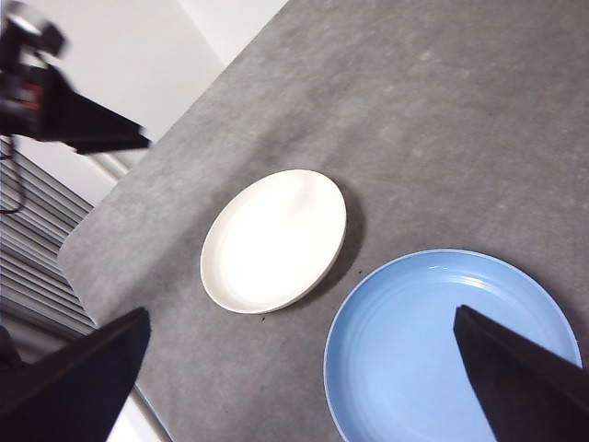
How much further along its pointing direction must the tool tip go to reach the level of the blue plate near (x=443, y=341), in inches? No need to be exact. Just the number. Answer: 8
Operator question: is the blue plate near (x=443, y=341) on the right of the gripper? Yes or no? Answer: yes
Before grasping the white plate near (x=273, y=238), does the gripper need to go left? Yes or no? Answer: yes
Please estimate how far the white plate near (x=273, y=238) lies ahead of the gripper tips along its pointing axis. Use inches. No need to be exact. Just the number. Answer: 15
wrist view, how much up or down to line the jaws with the blue plate near (x=443, y=341), in inches? No need to be exact. Just the number. Use signs: + is down. Answer: +6
